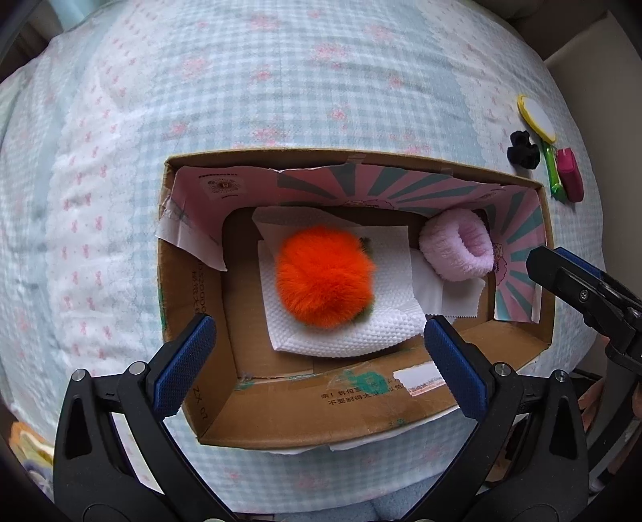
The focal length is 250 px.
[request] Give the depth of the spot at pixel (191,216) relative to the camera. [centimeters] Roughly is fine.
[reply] roughly 14 cm
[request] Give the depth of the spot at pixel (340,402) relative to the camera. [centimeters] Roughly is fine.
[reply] roughly 15 cm
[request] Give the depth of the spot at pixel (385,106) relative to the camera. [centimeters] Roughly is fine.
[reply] roughly 25 cm
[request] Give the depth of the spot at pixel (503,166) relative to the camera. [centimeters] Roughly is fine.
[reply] roughly 28 cm
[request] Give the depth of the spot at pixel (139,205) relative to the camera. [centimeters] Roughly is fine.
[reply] roughly 20 cm
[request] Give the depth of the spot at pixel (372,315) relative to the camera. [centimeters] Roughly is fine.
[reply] roughly 19 cm
